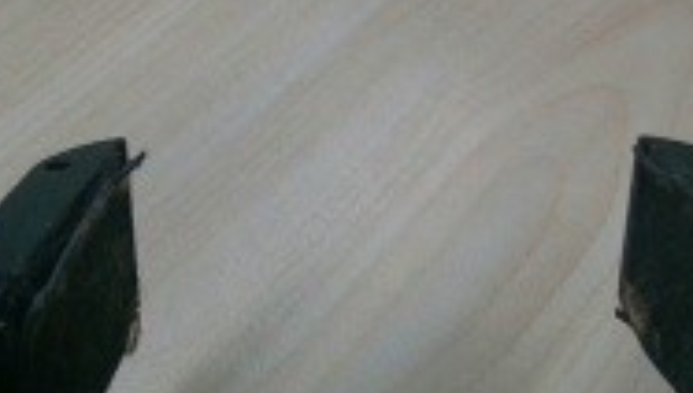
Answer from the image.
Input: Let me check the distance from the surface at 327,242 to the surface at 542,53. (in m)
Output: 0.060
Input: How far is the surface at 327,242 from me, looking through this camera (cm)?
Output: 13.7
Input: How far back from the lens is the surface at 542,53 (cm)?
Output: 16.0
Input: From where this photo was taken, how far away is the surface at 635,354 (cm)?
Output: 13.0
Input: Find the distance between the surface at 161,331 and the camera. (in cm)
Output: 12.8
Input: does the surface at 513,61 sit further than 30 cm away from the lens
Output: No
